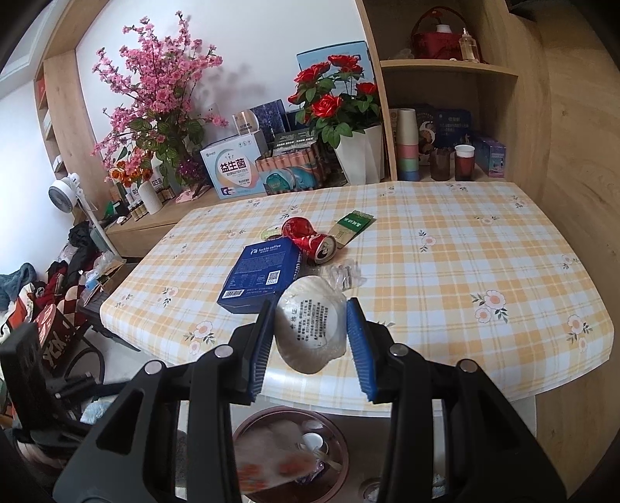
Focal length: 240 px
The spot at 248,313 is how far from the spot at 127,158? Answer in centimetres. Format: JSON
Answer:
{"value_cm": 139}
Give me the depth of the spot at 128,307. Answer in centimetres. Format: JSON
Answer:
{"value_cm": 47}
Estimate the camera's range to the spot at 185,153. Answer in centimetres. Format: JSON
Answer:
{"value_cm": 108}
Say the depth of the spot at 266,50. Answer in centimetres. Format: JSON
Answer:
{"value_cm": 76}
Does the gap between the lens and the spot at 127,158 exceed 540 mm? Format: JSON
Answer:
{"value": true}
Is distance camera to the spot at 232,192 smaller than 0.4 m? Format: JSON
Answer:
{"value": false}
